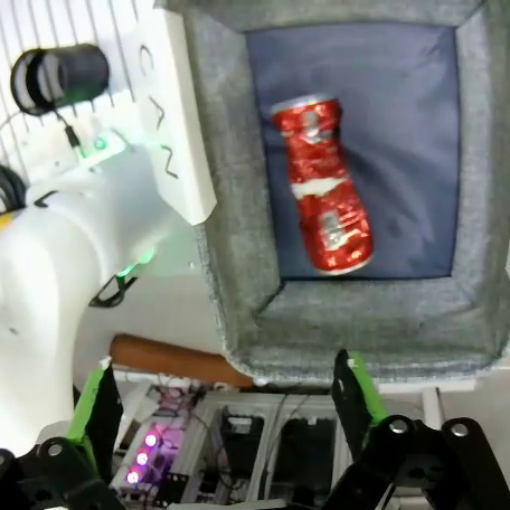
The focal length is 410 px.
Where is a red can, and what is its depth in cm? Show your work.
Pixel: (334, 218)
Opposite edges: (293, 192), (349, 178)
Span in the image = √((349 − 293)² + (192 − 178)²) = 58 px
Real span ≈ 4.4 cm
Depth = focal length × real span ÷ span in the image = 410 × 4.4 ÷ 58 = 31.1 cm
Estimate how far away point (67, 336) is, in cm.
33.6
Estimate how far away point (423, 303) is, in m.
0.32
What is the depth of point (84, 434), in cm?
10.9
